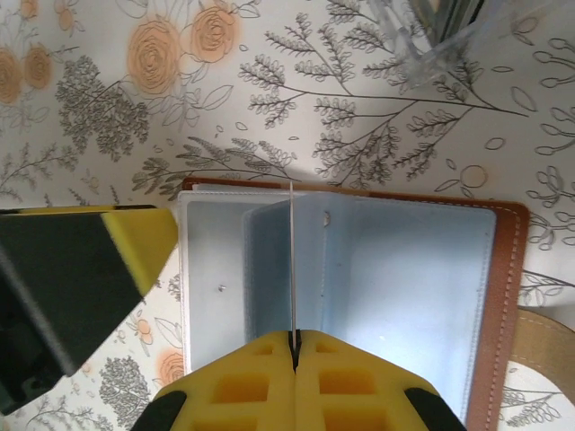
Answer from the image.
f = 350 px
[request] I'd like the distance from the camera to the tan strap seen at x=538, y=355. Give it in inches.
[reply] 5.2 in
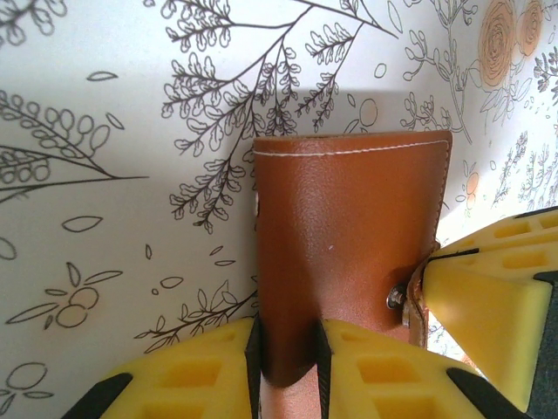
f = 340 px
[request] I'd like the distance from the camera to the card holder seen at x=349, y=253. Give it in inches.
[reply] 3.5 in
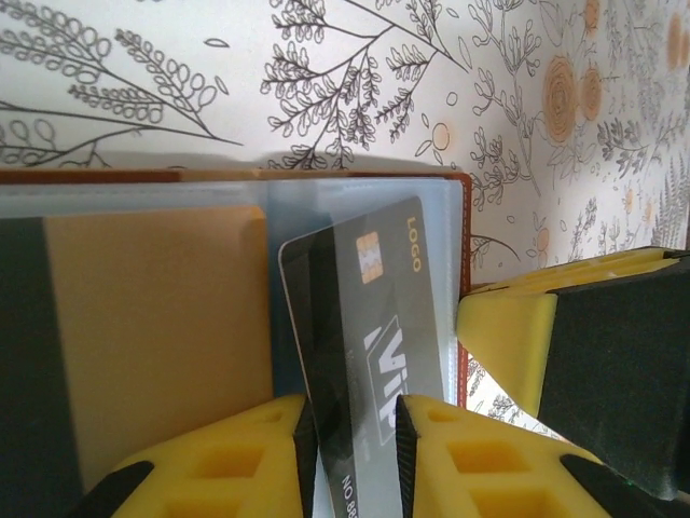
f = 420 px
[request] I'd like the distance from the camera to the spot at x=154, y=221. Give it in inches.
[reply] 2.7 in
